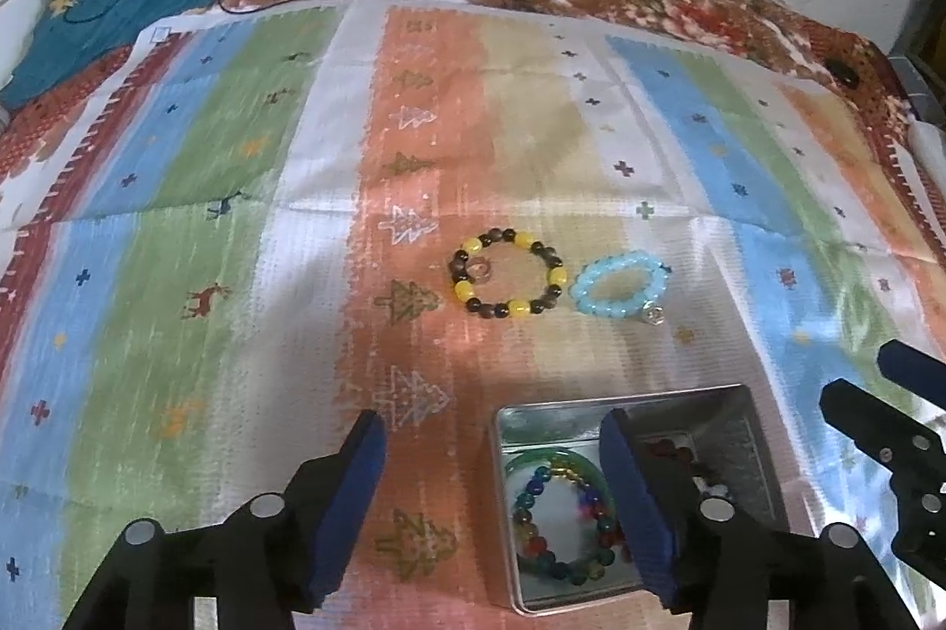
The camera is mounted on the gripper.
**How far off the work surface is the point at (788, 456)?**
It's 0.015 metres up.

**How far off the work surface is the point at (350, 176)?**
Its height is 0.000 metres.

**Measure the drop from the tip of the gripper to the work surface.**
The tips are 0.114 metres up.

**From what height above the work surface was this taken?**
The camera is at 0.241 metres.

